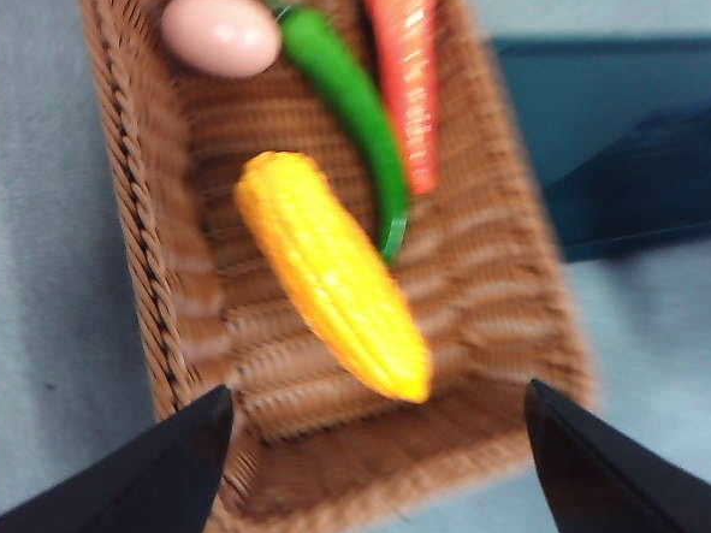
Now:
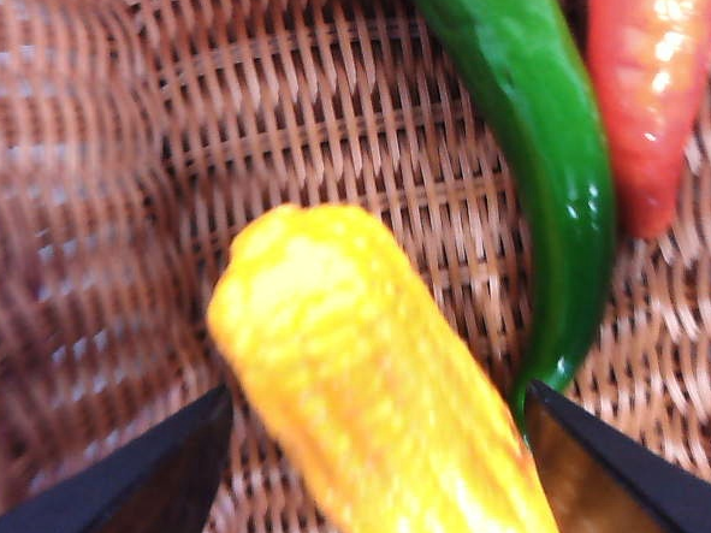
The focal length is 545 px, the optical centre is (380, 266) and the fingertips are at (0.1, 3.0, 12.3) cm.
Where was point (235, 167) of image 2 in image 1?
[227, 158]
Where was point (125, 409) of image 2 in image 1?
[182, 247]
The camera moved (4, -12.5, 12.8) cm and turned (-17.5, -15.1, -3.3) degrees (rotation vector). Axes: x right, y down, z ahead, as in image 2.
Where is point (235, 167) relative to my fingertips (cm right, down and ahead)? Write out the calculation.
Match in image 1: (227, 158)
Lens distortion: small
Corrected for the turn = (227, 158) rotated by (17.5, 15.1, 3.3) degrees = (379, -30)
Disparity in y = -30 - 167 = -197 px
Pixels from centre = -30 - 266 = -296 px
Depth = (focal length × move down - pixels from centre × move ahead) / disparity = (545 × (-12.5) - (-296) × 12.8) / (-197) = (-6812.5 - (-3788.8)) / (-197) = -3023.7 / (-197) = 15.3 cm
Right of the camera = (x - centre x) × depth / focal length = (235 - 380) × 15.3 / 545 = -4.1 cm
Down from the camera = (y - centre y) × depth / focal length = (167 - 266) × 15.3 / 545 = -2.8 cm
From the fingertips = (right, down, depth) - fingertips = (-4.1, -2.8, 15.3) - (0.1, 3.0, 12.3) = (-4.2, -5.8, 3.0) cm
Between the fingers? no
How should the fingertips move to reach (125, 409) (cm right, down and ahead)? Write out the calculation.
Match in image 1: (182, 247)
Lens distortion: small
Corrected for the turn = (182, 247) rotated by (17.5, 15.1, 3.3) degrees = (334, 71)
Disparity in y = 71 - 409 = -338 px
Pixels from centre = 71 - 266 = -195 px
Depth = (focal length × move down - pixels from centre × move ahead) / disparity = (545 × (-12.5) - (-195) × 12.8) / (-338) = (-6812.5 - (-2496)) / (-338) = -4316.5 / (-338) = 12.8 cm
Right of the camera = (x - centre x) × depth / focal length = (125 - 380) × 12.8 / 545 = -6.0 cm
Down from the camera = (y - centre y) × depth / focal length = (409 - 266) × 12.8 / 545 = 3.4 cm
From the fingertips = (right, down, depth) - fingertips = (-6.0, 3.4, 12.8) - (0.1, 3.0, 12.3) = (-6.1, 0.4, 0.5) cm
Between the fingers? no
